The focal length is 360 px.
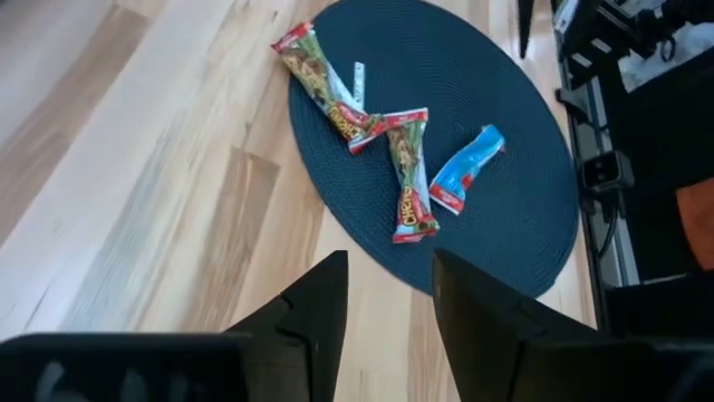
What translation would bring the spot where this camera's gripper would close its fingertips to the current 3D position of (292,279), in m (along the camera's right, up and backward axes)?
(-0.058, -0.035, -0.152)

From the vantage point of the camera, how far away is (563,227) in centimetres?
42.0

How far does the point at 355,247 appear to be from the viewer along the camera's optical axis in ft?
0.961

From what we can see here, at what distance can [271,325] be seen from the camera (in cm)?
6.2

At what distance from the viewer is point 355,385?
0.252m

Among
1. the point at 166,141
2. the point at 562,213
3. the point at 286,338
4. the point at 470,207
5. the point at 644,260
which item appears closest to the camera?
the point at 286,338

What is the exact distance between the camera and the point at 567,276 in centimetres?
39.3

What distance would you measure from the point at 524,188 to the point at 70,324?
1.382 feet

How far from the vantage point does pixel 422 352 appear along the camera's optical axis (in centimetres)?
28.4

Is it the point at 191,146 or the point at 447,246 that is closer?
the point at 191,146

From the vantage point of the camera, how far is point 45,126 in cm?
22.8

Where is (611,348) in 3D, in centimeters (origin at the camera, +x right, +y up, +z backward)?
(2.9, -1.6, -4.1)

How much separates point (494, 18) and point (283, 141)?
42.4cm

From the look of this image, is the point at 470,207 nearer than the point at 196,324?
No

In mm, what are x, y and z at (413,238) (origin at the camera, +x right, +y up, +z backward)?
(45, -28, -302)

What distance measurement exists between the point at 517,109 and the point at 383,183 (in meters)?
0.254

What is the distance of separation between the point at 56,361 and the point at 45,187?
0.243m

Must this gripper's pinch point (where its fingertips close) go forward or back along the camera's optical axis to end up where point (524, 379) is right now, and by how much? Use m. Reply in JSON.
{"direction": "back", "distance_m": 0.052}

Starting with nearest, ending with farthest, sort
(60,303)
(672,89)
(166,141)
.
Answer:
1. (60,303)
2. (166,141)
3. (672,89)

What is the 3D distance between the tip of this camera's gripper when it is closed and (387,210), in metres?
0.210

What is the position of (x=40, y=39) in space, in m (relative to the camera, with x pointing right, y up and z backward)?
(-0.219, 0.114, -0.246)

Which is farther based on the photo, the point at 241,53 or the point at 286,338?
the point at 241,53

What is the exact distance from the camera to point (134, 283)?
0.218 m

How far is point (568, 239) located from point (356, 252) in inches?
10.81

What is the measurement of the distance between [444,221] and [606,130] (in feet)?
8.582

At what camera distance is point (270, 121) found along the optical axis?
0.302 m

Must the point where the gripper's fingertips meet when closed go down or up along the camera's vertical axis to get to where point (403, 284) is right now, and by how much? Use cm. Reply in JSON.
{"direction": "down", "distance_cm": 4.6}
